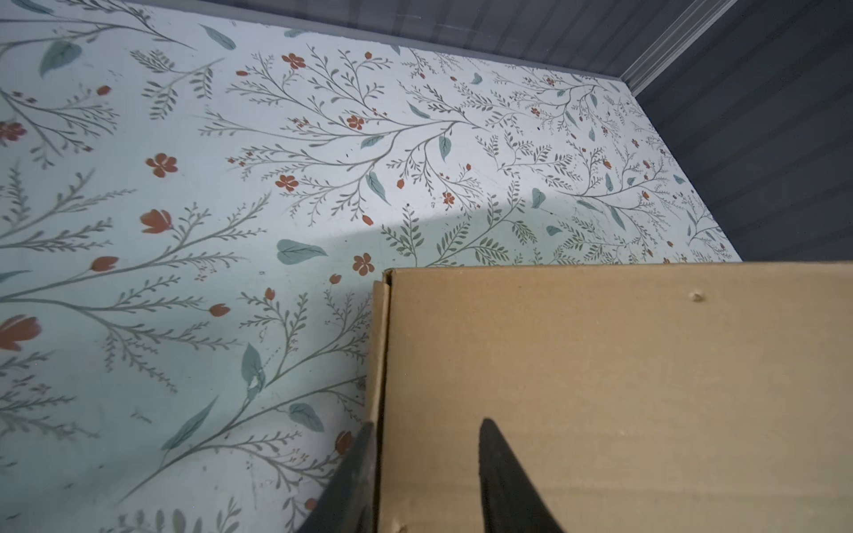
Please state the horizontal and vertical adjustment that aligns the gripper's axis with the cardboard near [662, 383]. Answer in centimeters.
right 11.4, then down 2.3
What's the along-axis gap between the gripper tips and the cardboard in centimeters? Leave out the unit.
4.2
